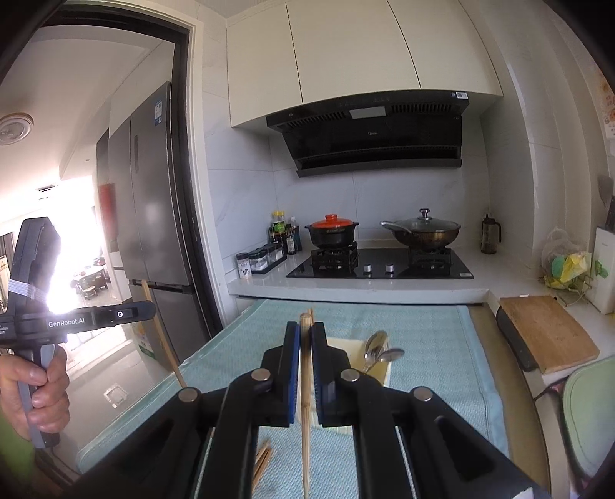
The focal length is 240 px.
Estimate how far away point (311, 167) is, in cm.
119.4
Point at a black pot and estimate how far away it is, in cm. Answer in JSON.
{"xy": [323, 238], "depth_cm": 103.1}
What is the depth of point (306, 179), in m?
1.31
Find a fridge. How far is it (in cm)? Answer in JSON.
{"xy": [154, 251], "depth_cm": 108.3}
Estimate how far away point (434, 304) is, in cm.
68.7
